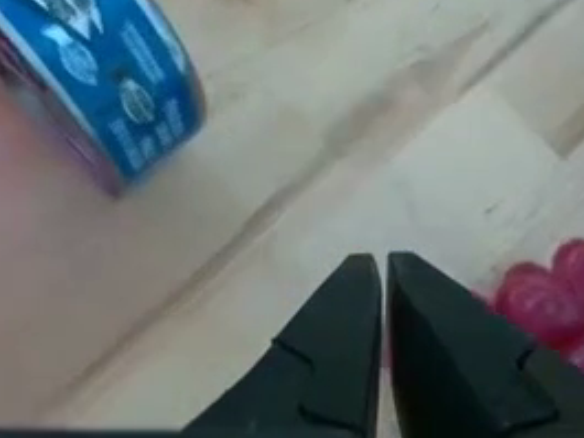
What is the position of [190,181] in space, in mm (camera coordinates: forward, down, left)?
(244, -13, 34)

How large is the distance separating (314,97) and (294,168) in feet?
0.090

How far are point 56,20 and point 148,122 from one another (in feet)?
0.110

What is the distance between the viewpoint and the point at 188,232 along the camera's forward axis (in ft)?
0.789

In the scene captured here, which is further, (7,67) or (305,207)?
(305,207)

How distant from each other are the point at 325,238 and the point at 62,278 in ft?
0.282

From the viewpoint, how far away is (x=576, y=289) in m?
0.208

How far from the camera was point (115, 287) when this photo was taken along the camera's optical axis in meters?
0.234

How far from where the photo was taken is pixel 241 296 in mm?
238

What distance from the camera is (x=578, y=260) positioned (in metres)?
0.211

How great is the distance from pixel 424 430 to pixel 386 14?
208 millimetres

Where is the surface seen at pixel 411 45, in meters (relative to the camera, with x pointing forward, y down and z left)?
(0.264, -0.066, -0.045)

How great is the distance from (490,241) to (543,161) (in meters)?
0.038

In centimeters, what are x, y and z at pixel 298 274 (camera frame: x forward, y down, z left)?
(24.2, 1.8, -0.2)

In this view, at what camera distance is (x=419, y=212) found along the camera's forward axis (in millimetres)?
251

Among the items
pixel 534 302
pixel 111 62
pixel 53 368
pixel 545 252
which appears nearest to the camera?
pixel 111 62

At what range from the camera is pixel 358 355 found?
0.073 m

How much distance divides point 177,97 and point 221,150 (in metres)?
0.064

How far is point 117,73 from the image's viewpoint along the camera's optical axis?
0.171 meters

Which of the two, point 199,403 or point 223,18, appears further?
point 223,18

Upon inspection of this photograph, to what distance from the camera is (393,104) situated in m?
0.258

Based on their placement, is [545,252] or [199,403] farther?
[545,252]

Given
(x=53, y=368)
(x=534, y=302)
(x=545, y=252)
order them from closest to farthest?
(x=534, y=302)
(x=53, y=368)
(x=545, y=252)
